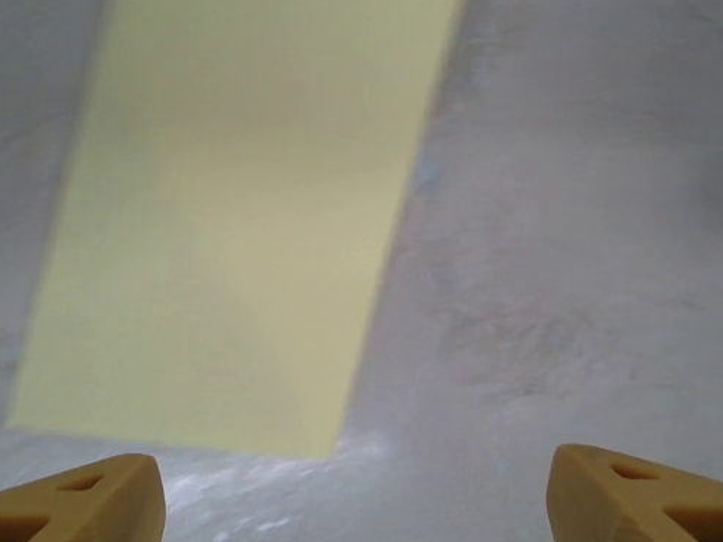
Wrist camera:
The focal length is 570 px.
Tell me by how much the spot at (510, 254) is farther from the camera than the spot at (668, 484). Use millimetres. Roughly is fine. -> 156 mm
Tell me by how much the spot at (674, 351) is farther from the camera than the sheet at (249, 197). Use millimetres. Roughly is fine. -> 123 mm
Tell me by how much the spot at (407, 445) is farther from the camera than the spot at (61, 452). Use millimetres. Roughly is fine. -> 61 mm
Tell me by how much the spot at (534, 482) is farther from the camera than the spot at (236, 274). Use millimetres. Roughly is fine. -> 81 mm
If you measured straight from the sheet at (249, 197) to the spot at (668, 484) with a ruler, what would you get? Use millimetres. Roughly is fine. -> 134 mm
